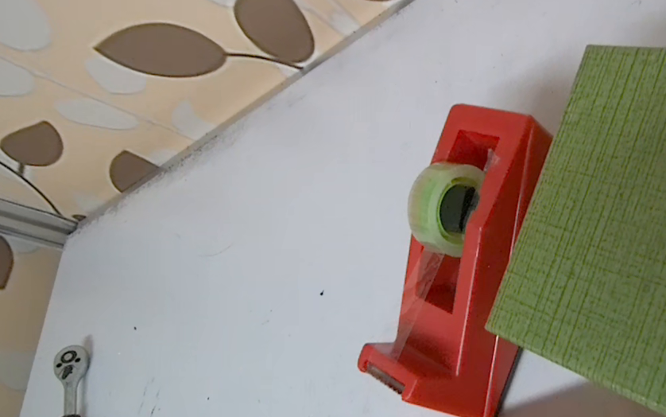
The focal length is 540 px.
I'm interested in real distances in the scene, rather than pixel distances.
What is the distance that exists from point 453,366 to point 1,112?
2.141 feet

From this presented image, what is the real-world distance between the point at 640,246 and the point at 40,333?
91.7cm

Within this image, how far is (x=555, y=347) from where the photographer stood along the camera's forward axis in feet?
0.624

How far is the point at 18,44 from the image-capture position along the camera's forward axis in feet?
2.141

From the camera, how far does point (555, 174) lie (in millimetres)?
215

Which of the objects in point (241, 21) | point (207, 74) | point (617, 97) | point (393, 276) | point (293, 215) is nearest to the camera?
point (617, 97)

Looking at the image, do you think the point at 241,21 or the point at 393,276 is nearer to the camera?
the point at 393,276

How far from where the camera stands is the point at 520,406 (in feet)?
0.899

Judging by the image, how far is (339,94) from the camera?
520 mm

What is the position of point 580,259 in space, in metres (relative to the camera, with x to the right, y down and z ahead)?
(0.096, 0.019, 0.193)

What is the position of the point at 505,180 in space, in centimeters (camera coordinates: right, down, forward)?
(8.3, -1.3, 25.1)

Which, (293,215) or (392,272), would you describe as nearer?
(392,272)

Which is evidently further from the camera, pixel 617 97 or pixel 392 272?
pixel 392 272

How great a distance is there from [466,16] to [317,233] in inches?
8.09

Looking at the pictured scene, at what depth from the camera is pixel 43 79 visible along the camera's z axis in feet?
2.271

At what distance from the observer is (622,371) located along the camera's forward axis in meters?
0.166

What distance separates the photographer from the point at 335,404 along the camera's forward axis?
38.9 centimetres

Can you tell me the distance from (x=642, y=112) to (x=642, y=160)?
20 millimetres

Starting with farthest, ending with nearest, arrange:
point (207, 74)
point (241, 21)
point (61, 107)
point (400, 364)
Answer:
1. point (61, 107)
2. point (207, 74)
3. point (241, 21)
4. point (400, 364)

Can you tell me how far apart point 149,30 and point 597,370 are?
1.805 feet

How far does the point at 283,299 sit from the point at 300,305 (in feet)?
0.077

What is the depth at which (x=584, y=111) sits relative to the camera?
0.213 meters

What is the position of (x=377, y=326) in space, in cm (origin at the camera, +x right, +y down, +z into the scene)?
(3.3, 7.8, 38.3)
